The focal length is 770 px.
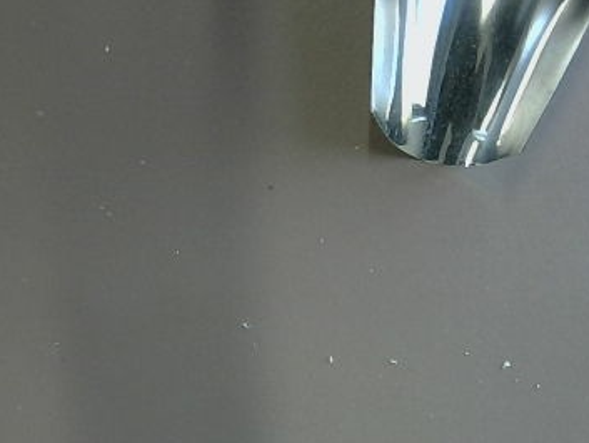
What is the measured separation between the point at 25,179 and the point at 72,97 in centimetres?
4.4

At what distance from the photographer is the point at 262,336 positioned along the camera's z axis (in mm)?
355

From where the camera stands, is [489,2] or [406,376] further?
[406,376]

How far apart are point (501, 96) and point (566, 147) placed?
0.043m

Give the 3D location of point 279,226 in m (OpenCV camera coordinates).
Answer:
(-0.007, 0.002, 0.355)

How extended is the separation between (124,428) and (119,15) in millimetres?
190

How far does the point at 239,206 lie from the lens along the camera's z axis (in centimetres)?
35.6

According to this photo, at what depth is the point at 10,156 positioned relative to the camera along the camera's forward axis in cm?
36.3

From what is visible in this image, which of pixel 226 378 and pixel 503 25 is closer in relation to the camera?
pixel 503 25

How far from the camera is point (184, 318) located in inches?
14.08

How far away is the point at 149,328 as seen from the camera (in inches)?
14.13

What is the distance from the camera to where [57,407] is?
1.187 feet

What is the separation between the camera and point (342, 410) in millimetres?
353

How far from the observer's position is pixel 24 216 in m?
0.362

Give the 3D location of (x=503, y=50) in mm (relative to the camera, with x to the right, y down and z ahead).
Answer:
(88, -72, 329)

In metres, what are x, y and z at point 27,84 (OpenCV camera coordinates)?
(-0.122, -0.062, 0.362)

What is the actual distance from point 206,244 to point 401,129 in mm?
103

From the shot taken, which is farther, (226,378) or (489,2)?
(226,378)

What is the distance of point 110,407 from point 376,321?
0.131 metres

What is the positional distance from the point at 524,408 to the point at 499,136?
0.125 m

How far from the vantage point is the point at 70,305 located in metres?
0.361
